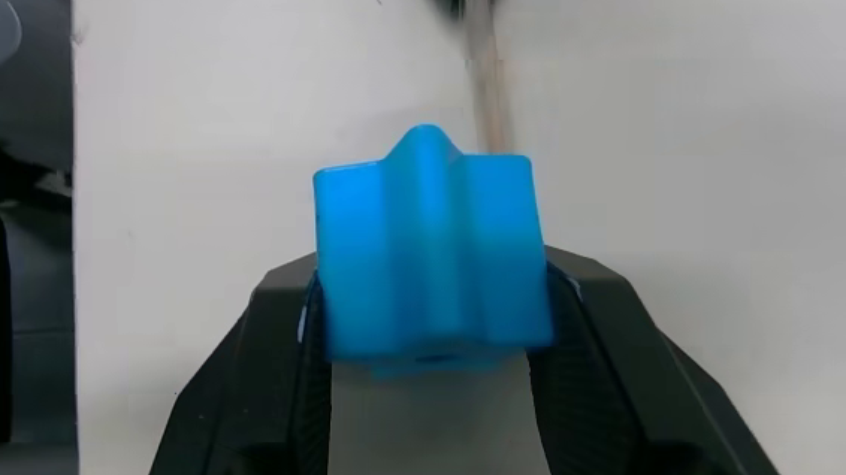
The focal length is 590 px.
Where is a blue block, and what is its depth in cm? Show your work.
Position in the image: (432, 263)
Edge pixels: (318, 258), (540, 235)
Span in pixels = sqrt((540 - 318)^2 + (258 - 235)^2) = 223 px
Real span ≈ 3.0 cm
Distance = focal length * real span / span in pixels = 590 * 3.0 / 223 = 7.9 cm
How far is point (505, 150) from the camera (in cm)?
10.9
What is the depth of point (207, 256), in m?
0.107
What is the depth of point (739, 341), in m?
0.095
